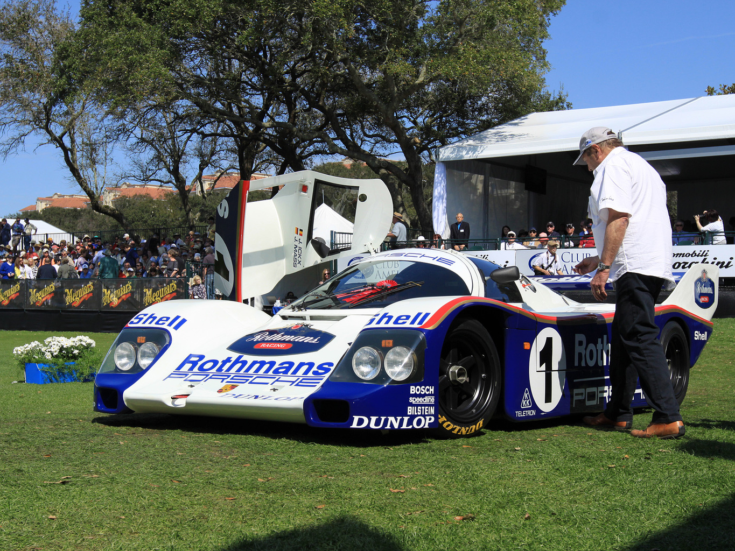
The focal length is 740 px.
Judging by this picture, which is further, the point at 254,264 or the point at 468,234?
the point at 468,234

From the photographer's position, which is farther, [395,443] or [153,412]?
[153,412]

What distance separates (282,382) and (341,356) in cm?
38

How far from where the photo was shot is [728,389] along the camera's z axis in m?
7.07

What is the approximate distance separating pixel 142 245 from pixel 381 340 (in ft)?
71.2

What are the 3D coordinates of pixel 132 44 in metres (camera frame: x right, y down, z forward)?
(-6.37, -6.27, 20.01)

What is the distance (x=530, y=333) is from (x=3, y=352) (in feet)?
36.5

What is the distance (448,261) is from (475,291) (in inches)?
16.5

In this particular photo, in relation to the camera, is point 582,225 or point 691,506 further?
point 582,225

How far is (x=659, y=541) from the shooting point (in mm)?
2397

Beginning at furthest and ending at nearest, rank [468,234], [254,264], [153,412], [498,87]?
[498,87]
[468,234]
[254,264]
[153,412]

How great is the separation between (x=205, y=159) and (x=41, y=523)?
1353 inches

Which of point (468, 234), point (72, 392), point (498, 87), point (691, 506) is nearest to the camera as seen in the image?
point (691, 506)

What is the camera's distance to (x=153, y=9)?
2109 cm

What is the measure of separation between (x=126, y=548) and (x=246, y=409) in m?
1.81

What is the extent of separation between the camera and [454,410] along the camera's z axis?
426cm

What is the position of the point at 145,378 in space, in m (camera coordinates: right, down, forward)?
(-1.41, 0.65, 4.67)

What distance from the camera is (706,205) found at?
2450cm

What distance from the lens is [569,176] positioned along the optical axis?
80.3 feet

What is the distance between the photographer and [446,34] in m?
20.7

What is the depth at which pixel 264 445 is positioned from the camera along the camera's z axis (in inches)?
155

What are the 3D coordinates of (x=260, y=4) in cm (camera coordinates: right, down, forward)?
(-286, -723, 1966)

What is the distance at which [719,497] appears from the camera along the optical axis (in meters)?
2.87
